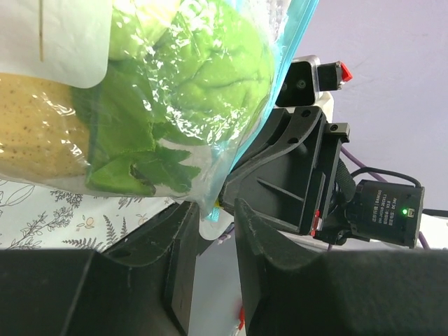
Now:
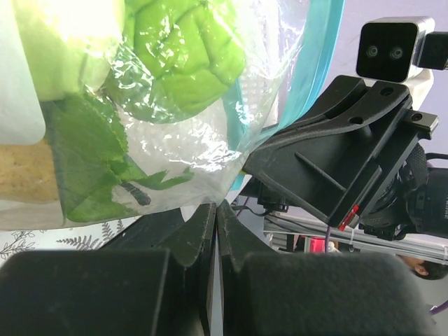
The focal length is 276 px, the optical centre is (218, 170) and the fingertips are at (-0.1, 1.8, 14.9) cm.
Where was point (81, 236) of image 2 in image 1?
[86, 238]
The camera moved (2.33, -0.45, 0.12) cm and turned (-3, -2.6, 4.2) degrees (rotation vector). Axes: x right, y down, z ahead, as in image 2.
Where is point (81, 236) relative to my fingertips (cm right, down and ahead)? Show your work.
In image 1: (86, 238)
Lens distortion: small
Without the rotation = (86, 238) rotated by (3, 2.6, -4.2) degrees = (107, 230)
Parallax in x = 107 - 81 = 26 px
Pixels from centre = 107 - 218 = -111 px
Depth = (focal length · move right - pixels from centre · move ahead) / parallax = (276 · 2.33 - (-111) · 0.12) / 26 = (643.08 - (-13.32)) / 26 = 656.4 / 26 = 25.2 cm
Right of the camera ≈ -12.7 cm
Down from the camera ≈ 6.1 cm
From the fingertips = (right, down, depth) - fingertips = (-12.7, 6.1, 25.2) - (-0.1, 1.8, 14.9) = (-12.6, 4.3, 10.3) cm
Between the fingers? no
